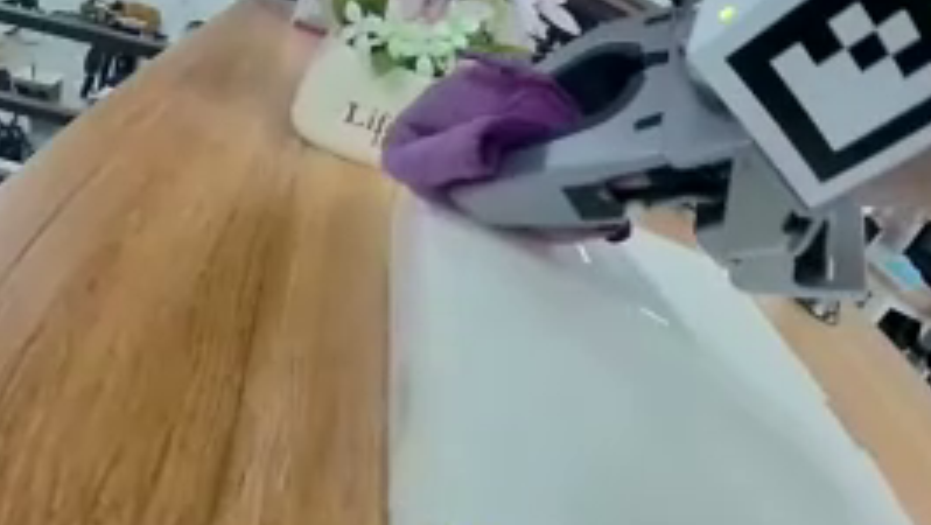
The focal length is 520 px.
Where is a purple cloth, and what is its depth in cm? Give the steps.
Pixel: (484, 110)
Endpoints: (390, 171), (546, 78)
Size in pixels = sqrt((546 - 390)^2 + (171 - 78)^2) = 182 px
Actual size ≈ 7.6 cm
Distance from the camera = focal length * actual size / size in pixels = 520 * 7.6 / 182 = 21.7 cm
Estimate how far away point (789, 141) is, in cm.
12.8
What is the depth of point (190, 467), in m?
0.159
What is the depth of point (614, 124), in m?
0.179
